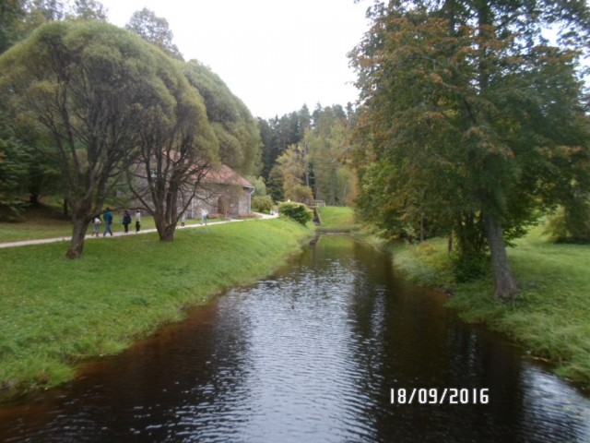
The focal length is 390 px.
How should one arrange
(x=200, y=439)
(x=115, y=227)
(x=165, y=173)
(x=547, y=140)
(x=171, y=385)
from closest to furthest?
(x=200, y=439), (x=171, y=385), (x=547, y=140), (x=165, y=173), (x=115, y=227)

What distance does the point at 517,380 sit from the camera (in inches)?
340

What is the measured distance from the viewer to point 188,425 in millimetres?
6590

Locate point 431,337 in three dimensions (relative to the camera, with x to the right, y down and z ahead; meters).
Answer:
(4.02, 3.39, 11.30)

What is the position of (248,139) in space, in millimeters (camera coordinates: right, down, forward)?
(-2516, -4409, 20812)

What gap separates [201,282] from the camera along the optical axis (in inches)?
639

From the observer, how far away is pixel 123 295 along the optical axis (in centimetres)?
1222

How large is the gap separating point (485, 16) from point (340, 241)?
99.0 feet

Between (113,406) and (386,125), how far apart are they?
10781mm

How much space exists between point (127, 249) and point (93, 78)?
7726 mm

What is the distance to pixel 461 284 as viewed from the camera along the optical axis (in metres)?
16.4

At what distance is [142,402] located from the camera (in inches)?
286

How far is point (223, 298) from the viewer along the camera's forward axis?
611 inches

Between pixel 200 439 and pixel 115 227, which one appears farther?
pixel 115 227

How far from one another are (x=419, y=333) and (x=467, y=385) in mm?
3301

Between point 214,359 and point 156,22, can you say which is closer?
point 214,359

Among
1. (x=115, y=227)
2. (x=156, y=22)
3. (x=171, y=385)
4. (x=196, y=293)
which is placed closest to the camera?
(x=171, y=385)

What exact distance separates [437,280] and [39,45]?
1838 cm

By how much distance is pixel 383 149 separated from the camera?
13.7m

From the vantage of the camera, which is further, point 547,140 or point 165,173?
point 165,173

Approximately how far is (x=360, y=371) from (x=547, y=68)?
10.3m

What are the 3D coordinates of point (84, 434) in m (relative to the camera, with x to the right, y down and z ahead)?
(-3.41, 3.44, 6.23)

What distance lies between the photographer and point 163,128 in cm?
1566
